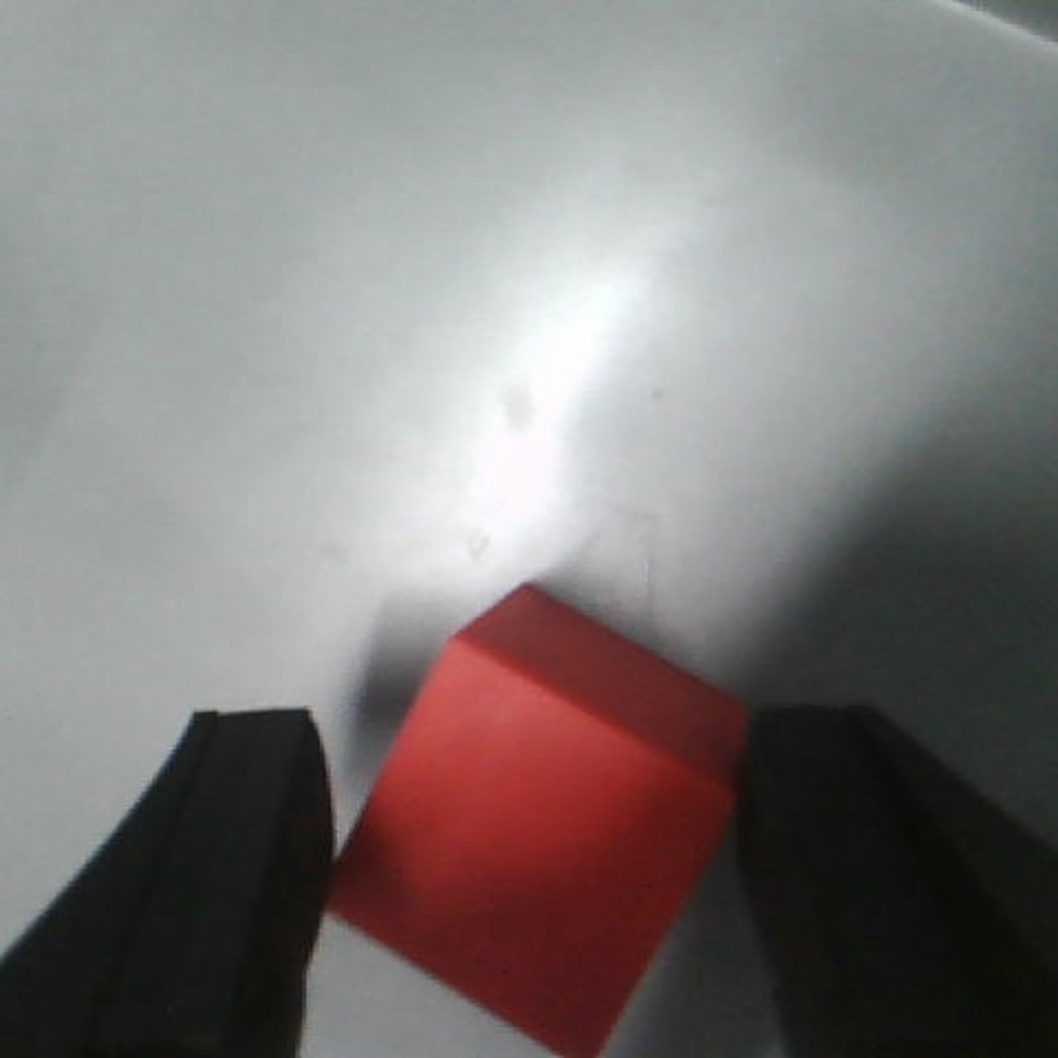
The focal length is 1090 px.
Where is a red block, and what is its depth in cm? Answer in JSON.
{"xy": [541, 847], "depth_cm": 11.1}
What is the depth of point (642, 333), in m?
0.144
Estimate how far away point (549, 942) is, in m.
0.111
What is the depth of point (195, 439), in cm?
16.1
